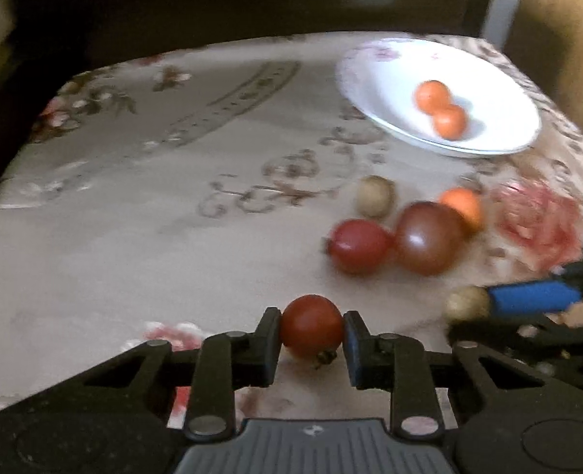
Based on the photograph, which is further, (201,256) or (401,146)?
(401,146)

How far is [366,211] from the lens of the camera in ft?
0.741

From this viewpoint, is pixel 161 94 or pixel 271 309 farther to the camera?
pixel 161 94

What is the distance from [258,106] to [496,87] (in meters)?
0.236

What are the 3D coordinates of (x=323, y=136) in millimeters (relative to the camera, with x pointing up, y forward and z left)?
(80, 279, -25)

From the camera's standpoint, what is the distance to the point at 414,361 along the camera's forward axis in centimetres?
8.8

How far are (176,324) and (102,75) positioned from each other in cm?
29.6

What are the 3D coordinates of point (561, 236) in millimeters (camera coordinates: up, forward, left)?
(0, 218, -204)

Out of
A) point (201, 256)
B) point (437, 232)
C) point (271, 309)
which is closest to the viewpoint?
point (271, 309)

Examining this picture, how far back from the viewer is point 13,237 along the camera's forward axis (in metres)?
0.199

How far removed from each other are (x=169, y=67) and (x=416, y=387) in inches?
14.37

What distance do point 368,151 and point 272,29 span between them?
19.4cm

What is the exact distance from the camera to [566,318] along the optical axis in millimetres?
180

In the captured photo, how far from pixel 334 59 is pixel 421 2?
0.142 metres

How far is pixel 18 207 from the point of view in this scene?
21.5 centimetres

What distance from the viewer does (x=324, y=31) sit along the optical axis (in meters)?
0.359

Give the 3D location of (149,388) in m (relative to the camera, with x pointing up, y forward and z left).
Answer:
(-0.034, 0.072, 0.032)

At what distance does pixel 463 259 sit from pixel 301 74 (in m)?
0.235

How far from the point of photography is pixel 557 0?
553 millimetres

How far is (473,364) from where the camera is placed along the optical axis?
0.269ft

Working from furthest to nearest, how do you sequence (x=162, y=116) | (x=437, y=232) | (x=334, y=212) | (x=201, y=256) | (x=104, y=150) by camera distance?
(x=162, y=116) > (x=104, y=150) > (x=334, y=212) > (x=201, y=256) > (x=437, y=232)

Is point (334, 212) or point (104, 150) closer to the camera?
point (334, 212)

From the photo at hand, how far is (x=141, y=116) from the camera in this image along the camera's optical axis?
0.291 meters
